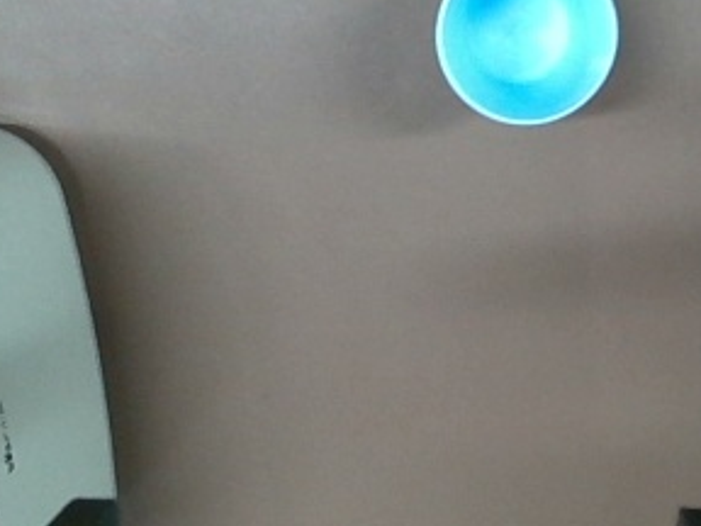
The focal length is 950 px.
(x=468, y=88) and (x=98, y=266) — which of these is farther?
(x=98, y=266)

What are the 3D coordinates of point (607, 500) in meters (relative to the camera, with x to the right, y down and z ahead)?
(0.147, 0.135, 0.533)

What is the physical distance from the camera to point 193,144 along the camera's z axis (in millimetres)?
510

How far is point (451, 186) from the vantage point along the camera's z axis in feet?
1.63

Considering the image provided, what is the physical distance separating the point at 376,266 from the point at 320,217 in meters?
0.04

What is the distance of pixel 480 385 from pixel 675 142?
170mm

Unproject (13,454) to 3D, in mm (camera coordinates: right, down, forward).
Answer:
(-145, 82, 434)

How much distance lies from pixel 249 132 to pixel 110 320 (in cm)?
13.2

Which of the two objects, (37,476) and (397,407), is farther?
(397,407)

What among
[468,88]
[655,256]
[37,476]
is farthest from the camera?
[655,256]

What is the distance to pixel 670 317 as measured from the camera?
1.641ft

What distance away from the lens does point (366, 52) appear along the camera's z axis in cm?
48.6

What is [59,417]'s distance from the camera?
0.48 metres

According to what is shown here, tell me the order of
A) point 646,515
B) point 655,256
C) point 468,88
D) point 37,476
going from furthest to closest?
point 646,515
point 655,256
point 37,476
point 468,88

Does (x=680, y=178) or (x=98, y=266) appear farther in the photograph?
(x=98, y=266)

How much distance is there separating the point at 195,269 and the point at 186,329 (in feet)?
0.12

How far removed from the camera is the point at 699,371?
506 millimetres

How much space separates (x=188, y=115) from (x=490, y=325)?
19.7 centimetres

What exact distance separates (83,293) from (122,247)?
0.03m

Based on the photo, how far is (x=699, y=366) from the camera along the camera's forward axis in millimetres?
505

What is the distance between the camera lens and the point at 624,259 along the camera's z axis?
495 mm

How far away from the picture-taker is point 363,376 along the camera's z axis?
532mm

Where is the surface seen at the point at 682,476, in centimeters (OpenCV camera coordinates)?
(18.8, 12.0, 52.3)
